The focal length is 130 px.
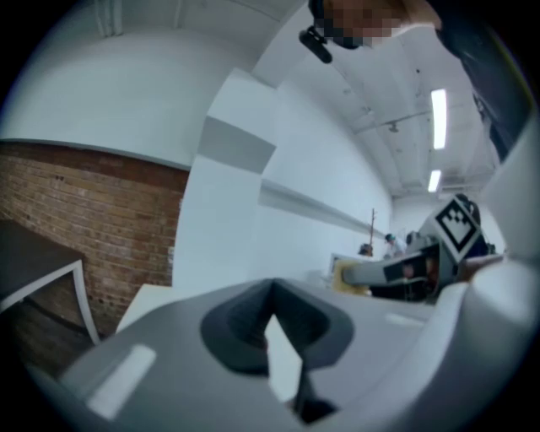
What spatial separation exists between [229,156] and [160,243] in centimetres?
62.3

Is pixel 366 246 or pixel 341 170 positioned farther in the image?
pixel 366 246

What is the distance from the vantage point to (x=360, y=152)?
1.73 metres

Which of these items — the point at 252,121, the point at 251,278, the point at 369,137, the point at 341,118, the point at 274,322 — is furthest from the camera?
the point at 369,137

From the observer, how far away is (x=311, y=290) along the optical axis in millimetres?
81

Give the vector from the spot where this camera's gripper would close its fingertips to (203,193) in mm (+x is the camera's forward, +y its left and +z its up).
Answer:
(463, 334, 161)

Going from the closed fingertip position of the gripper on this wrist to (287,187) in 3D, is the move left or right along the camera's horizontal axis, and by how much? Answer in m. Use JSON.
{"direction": "right", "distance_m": 0.106}

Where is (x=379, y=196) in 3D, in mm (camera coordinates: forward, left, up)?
(2212, -2302, 416)

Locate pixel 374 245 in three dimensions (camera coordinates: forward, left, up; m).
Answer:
(2.247, -2.206, -0.647)

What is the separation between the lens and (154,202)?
56.9 centimetres

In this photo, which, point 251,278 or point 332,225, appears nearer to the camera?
point 251,278

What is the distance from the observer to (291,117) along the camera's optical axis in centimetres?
91.9

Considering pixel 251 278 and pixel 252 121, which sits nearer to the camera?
pixel 252 121

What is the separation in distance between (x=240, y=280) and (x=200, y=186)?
541 mm

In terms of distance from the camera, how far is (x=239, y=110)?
20.27 inches

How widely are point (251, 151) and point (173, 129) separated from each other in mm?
462

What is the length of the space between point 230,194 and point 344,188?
1.25 meters

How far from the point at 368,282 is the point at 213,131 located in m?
0.71

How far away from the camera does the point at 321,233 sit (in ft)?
4.15

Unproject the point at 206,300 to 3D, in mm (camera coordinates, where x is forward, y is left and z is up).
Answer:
(67, 41, -54)

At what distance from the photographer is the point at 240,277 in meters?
0.66

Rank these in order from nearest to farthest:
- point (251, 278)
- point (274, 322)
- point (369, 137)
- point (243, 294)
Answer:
point (243, 294) < point (274, 322) < point (251, 278) < point (369, 137)

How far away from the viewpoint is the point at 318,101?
1.18 m

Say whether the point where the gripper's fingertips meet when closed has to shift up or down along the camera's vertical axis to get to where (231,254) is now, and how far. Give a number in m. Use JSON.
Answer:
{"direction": "down", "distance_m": 0.150}

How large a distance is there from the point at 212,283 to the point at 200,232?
10.63 inches

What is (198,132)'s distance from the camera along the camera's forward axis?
58.4 centimetres

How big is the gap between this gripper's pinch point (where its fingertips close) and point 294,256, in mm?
1015
